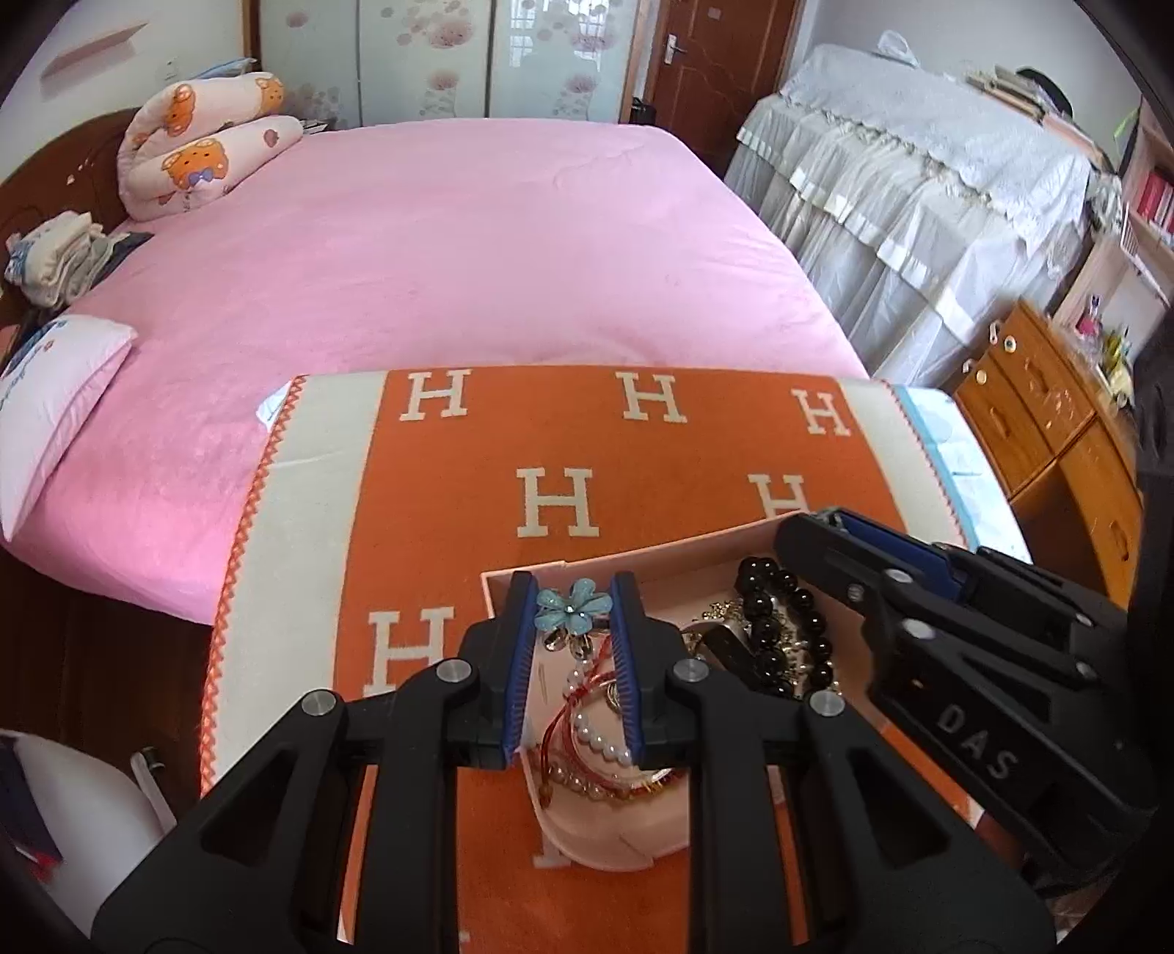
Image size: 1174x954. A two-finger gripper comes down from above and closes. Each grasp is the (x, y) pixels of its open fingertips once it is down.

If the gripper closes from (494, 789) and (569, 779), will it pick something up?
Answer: Yes

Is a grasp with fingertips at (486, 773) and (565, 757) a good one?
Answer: Yes

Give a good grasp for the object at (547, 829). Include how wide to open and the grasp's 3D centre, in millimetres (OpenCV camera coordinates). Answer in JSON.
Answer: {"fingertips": [[502, 801], [564, 784]], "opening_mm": 26, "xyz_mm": [-17, 131, 143]}

